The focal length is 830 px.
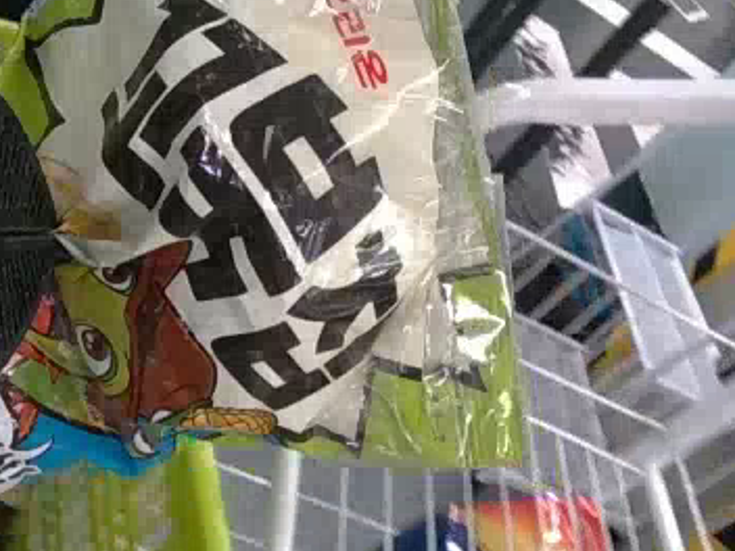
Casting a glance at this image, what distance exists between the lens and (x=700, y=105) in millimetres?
346

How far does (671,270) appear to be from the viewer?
6.285 feet

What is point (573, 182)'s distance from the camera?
320.8cm

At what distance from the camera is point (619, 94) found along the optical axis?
1.133 feet

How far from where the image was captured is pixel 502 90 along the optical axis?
0.355m

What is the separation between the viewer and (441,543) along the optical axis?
1.495 ft

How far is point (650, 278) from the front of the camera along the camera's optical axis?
1.836m

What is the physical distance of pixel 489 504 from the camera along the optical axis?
463mm

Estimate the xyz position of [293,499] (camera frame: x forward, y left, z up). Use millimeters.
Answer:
(347, 31, -93)

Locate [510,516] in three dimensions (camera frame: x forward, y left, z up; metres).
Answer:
(0.458, -0.077, -0.131)

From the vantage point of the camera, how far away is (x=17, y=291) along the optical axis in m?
0.147
